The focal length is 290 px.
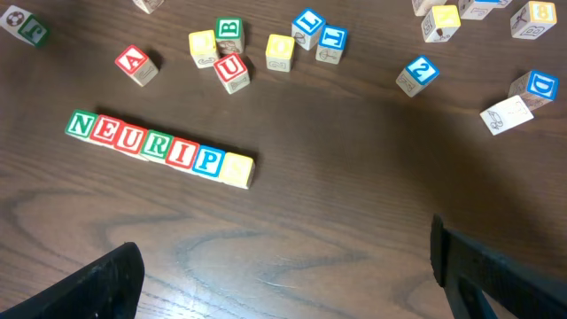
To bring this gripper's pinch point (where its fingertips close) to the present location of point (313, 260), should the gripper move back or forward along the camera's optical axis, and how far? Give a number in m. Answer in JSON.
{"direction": "forward", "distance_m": 0.211}

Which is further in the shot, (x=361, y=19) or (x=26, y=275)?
(x=361, y=19)

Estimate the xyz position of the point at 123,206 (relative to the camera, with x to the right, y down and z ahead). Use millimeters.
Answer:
(-176, 55, 321)

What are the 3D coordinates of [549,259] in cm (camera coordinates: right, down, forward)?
(28.7, 10.8, 30.4)

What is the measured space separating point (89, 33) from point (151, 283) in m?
0.324

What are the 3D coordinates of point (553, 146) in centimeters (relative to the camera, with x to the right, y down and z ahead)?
(32.0, -1.3, 33.5)

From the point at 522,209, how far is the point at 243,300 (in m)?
0.322

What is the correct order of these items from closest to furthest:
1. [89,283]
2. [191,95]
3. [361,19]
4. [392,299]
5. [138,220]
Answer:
[89,283] → [392,299] → [138,220] → [191,95] → [361,19]

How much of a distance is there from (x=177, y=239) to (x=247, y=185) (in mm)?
97

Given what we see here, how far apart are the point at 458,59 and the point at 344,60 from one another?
146 millimetres

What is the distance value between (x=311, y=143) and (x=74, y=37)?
1.105ft

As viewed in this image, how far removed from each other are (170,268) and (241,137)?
162 millimetres

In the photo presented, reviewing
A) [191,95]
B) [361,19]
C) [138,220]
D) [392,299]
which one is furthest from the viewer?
[361,19]

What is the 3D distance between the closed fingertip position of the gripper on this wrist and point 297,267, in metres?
0.225

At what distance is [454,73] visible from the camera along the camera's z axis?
0.359 m

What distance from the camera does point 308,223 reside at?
315mm

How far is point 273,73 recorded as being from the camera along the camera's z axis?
1.174ft

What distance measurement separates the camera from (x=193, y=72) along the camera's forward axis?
0.359m

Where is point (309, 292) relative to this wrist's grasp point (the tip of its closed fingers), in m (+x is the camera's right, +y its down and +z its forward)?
(0.030, 0.105, 0.203)

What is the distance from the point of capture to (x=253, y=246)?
31.0 centimetres

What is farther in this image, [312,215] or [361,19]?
[361,19]

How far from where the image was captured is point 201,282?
0.990ft

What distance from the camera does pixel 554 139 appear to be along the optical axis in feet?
1.105

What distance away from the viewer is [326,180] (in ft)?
1.070

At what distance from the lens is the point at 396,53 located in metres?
0.365

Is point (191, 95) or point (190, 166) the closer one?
point (190, 166)

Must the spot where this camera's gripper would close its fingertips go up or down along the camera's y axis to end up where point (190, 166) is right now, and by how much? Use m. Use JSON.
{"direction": "up", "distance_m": 0.026}
